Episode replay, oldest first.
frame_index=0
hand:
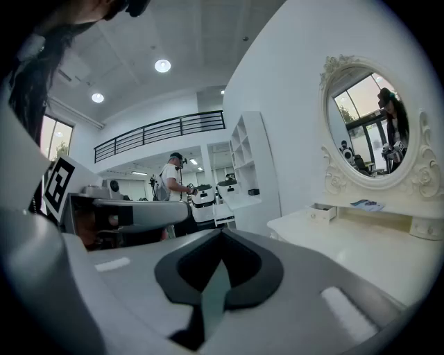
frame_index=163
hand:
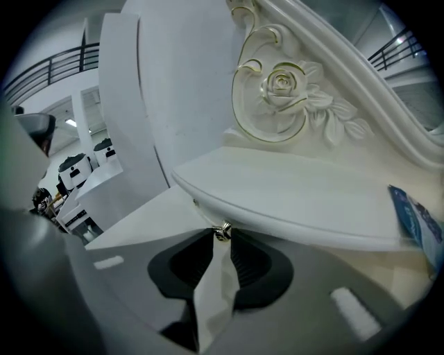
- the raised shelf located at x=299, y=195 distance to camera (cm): 7
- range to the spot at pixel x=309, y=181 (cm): 8
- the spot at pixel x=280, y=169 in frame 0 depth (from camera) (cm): 109
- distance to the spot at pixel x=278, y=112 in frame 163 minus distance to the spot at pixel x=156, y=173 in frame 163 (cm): -57
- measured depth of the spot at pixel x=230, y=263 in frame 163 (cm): 11
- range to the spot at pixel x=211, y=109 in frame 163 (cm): 25
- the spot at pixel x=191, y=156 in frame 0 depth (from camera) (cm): 436
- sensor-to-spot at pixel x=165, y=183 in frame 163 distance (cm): 76
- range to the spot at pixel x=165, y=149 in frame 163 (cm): 54
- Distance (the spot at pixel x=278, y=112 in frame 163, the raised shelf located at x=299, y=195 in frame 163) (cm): 11
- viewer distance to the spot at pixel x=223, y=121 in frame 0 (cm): 353
